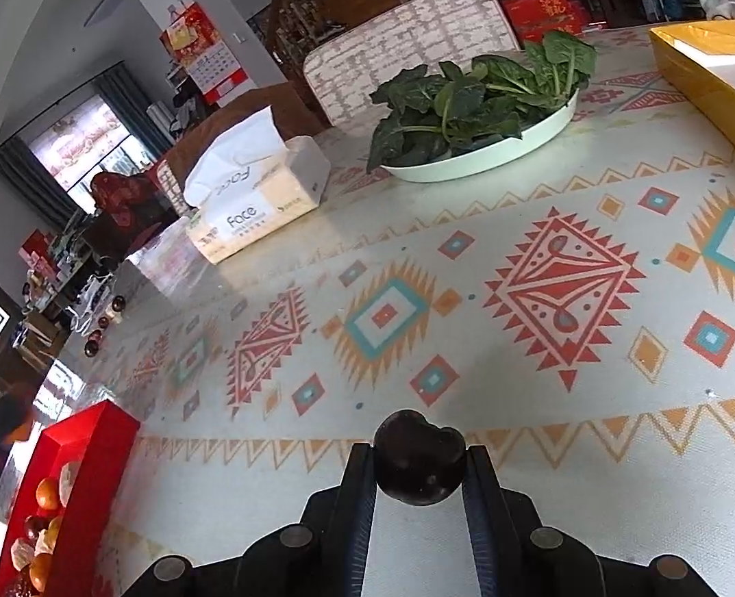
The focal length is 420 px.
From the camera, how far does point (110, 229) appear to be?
3277 mm

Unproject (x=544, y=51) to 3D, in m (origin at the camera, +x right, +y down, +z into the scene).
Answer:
(0.115, -0.175, 0.235)

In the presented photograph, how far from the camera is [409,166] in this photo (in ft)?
0.97

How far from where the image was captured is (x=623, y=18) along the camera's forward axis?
2386 millimetres

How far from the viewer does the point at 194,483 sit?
21.4 centimetres

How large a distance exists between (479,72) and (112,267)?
12.557 ft

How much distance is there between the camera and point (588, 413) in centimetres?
12.5

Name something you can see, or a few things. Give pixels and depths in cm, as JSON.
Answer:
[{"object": "tissue pack", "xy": [257, 196], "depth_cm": 37.5}, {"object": "patterned tablecloth", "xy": [557, 300], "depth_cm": 16.7}, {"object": "dark plum", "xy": [418, 467], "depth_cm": 10.7}]

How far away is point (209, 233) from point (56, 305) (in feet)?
14.97

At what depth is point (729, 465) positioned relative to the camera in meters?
0.08

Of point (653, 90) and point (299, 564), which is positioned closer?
point (299, 564)

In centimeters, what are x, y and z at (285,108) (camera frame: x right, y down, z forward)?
(-18.7, -42.2, 85.5)

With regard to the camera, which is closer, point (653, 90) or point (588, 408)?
point (588, 408)

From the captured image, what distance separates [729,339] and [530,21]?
2097mm

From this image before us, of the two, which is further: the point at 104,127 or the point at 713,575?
the point at 104,127

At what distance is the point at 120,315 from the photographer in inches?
23.78

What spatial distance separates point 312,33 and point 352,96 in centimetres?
325.0

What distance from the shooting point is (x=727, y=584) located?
0.06 m
